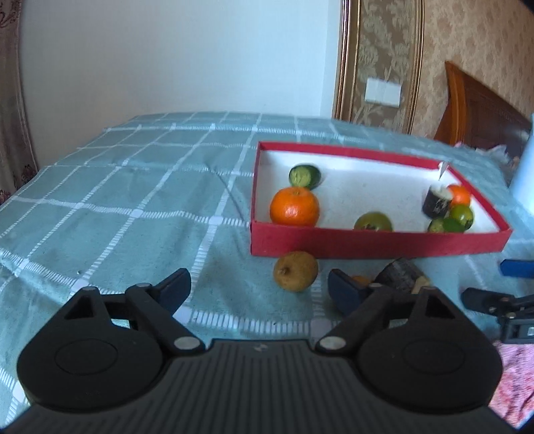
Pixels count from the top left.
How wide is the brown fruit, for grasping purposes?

1.2 inches.

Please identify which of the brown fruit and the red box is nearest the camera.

The brown fruit.

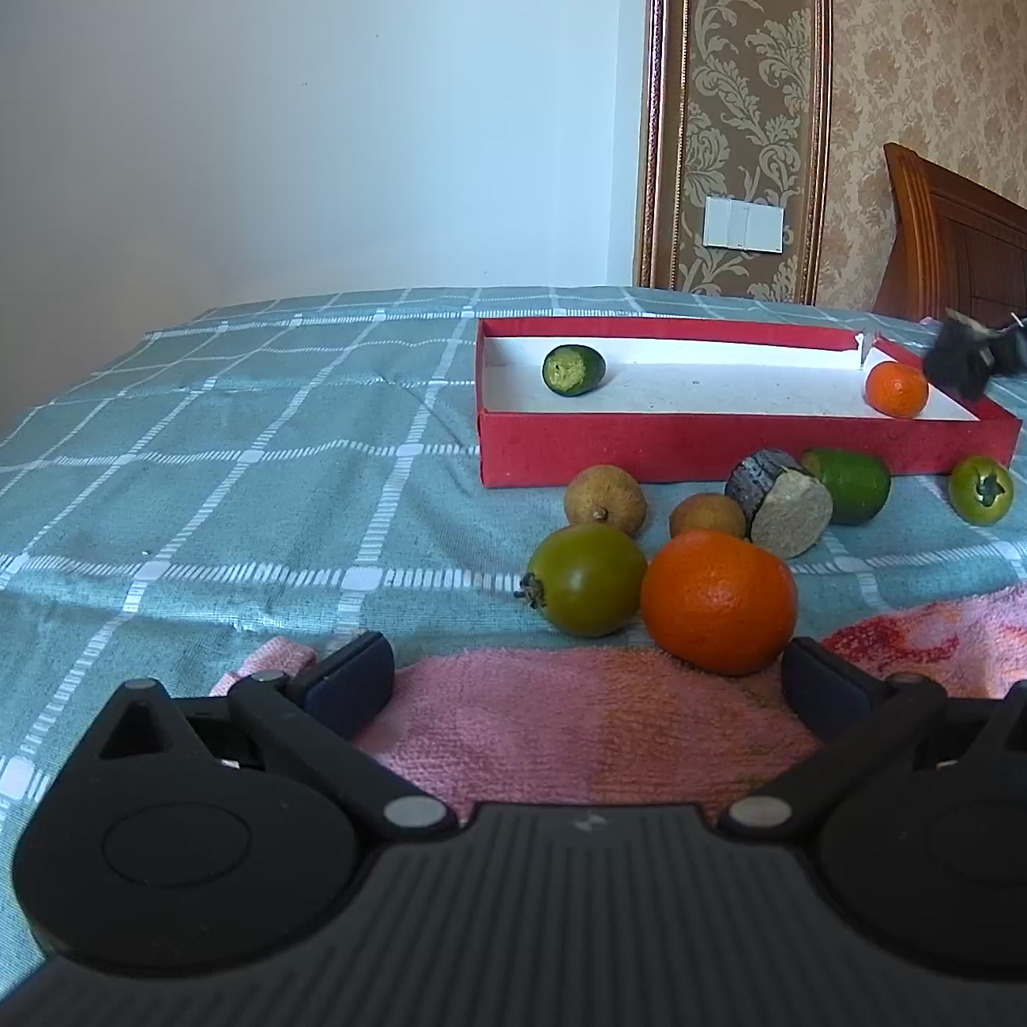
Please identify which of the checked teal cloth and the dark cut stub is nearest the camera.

The dark cut stub.

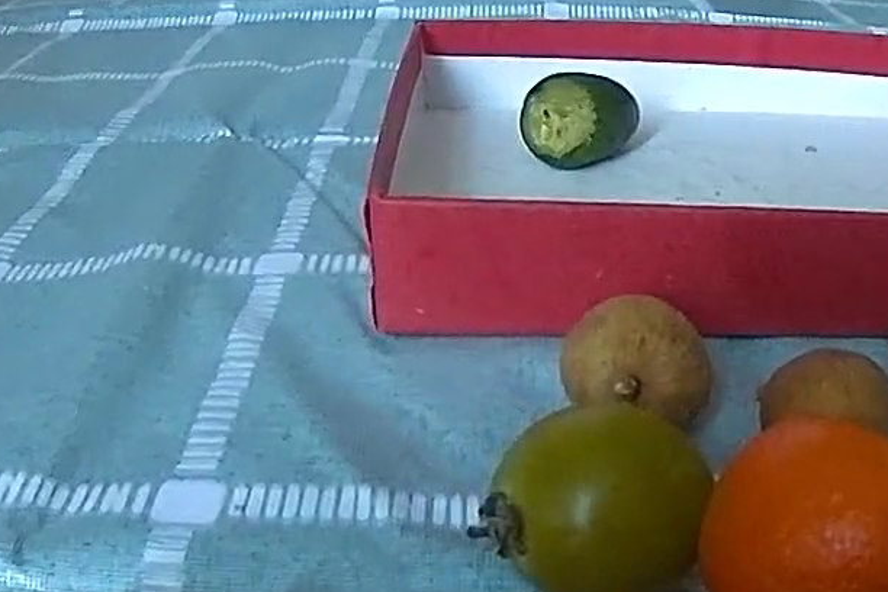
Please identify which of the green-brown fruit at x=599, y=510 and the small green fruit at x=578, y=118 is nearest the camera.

The green-brown fruit.

